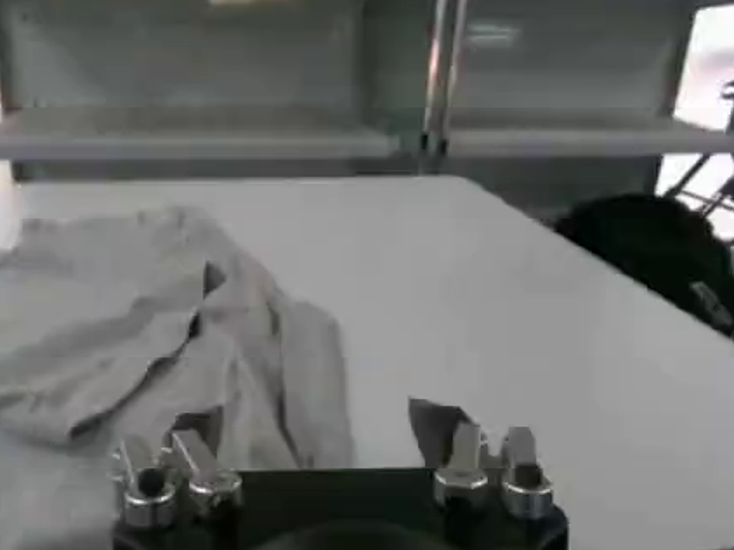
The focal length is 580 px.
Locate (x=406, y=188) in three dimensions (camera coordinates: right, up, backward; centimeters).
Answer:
(4.8, 10.9, -74.2)

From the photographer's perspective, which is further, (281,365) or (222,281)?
(222,281)

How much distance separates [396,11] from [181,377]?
1.379 metres

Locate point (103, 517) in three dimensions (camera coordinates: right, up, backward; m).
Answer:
(-0.108, -0.100, -0.222)

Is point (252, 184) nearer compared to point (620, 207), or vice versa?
point (252, 184)

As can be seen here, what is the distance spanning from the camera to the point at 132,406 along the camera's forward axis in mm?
299

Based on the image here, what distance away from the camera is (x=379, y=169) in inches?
61.21

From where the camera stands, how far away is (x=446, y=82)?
1.191 metres

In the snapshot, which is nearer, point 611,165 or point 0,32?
point 0,32

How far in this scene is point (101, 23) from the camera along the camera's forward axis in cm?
138.4

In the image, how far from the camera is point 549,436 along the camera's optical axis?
0.315 meters

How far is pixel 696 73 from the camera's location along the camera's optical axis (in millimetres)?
1911

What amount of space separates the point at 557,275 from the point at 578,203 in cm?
150.4

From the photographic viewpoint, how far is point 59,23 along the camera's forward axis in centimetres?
135.7

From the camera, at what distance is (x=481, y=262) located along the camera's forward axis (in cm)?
53.2

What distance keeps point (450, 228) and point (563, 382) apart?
27.6 centimetres

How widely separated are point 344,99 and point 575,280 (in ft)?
4.074

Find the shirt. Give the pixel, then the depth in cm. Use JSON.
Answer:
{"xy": [92, 344], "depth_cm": 34.6}
